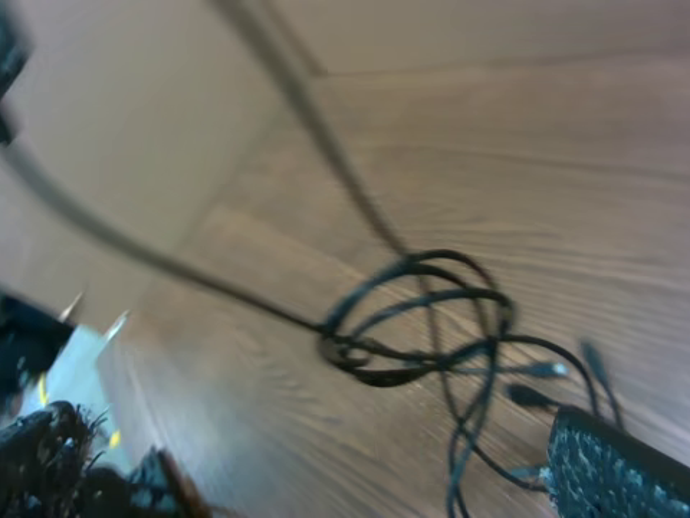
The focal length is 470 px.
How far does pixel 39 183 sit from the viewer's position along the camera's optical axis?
829 mm

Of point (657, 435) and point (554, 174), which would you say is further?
point (554, 174)

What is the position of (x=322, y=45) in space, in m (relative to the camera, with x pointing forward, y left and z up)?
(0.955, 0.047, 0.439)

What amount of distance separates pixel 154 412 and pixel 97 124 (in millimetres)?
541

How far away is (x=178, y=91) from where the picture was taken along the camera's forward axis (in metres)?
0.926

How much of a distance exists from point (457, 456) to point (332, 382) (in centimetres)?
17.6

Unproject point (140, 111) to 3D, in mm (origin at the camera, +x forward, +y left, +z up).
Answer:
(894, 402, 289)

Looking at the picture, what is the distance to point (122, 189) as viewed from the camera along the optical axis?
914 mm

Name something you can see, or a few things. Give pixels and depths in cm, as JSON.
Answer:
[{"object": "knot", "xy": [421, 330], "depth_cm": 51.4}]

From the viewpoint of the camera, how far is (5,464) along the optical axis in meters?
0.067

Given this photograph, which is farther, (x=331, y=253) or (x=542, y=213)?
(x=331, y=253)

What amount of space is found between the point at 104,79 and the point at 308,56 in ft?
1.407

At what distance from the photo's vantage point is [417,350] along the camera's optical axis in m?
0.502

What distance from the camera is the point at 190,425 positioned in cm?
65.8

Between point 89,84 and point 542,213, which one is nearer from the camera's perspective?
point 542,213

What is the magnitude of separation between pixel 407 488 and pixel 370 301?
222 mm

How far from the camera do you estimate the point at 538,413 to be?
0.397 metres

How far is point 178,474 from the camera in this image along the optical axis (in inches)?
24.25
